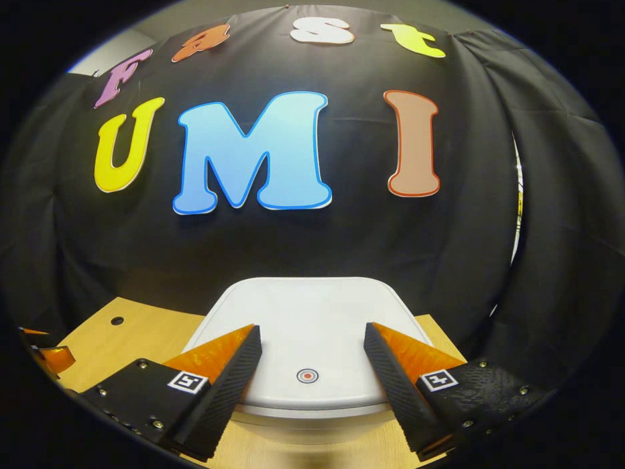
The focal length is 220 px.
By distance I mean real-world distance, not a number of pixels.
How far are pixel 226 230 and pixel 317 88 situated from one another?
435mm

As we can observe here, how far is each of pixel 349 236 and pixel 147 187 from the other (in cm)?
53.3

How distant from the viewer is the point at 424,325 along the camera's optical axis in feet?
1.689

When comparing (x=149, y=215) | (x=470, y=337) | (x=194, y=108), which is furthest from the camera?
(x=470, y=337)

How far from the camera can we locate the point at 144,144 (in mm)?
382

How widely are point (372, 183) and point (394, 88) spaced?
30.7cm

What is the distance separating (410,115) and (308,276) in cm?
51.6

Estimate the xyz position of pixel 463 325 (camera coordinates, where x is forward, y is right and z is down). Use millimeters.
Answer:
(532, 517, 349)

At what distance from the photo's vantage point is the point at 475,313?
51.1 cm

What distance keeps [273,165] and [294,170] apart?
4.3cm

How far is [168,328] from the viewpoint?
1.516 feet

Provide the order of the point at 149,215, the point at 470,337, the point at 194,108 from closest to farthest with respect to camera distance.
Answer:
the point at 194,108, the point at 149,215, the point at 470,337

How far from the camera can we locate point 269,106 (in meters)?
0.391

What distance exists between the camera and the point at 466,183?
44.7 centimetres

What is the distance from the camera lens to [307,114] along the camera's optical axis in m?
0.398

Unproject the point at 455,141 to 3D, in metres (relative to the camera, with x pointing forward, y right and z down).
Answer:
(0.423, 0.378, -0.281)

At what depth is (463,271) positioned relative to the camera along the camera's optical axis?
0.499 meters

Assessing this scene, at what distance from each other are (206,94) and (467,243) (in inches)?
32.48

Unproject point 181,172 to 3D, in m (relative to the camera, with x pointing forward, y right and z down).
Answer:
(0.415, -0.306, -0.168)

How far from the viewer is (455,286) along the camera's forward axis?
0.515 m

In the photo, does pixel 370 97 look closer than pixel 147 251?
Yes

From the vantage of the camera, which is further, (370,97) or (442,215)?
(442,215)

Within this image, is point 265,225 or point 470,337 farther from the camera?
point 470,337
